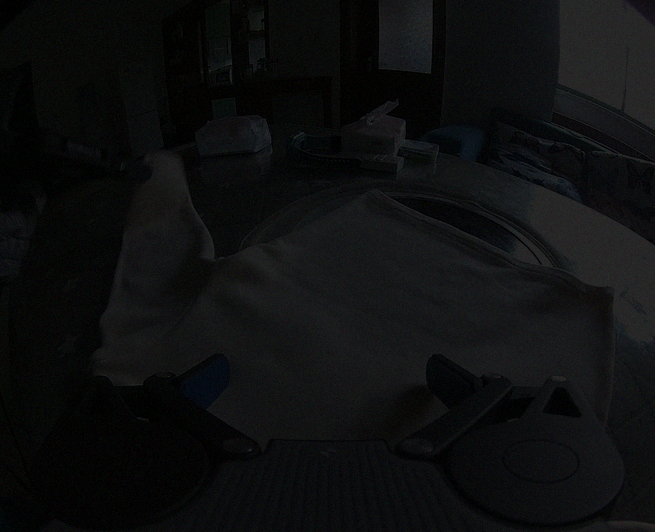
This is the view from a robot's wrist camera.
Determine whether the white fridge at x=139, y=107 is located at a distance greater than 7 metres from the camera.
no
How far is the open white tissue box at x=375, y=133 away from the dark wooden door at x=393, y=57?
2.39 metres
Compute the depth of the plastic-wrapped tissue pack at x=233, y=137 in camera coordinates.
0.49 metres
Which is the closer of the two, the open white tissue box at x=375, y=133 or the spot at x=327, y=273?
the spot at x=327, y=273
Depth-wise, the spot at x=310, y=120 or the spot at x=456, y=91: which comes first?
the spot at x=456, y=91
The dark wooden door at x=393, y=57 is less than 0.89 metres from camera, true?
no
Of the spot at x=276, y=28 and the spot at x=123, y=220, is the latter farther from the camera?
no
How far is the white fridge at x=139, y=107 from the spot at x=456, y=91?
3.72 metres
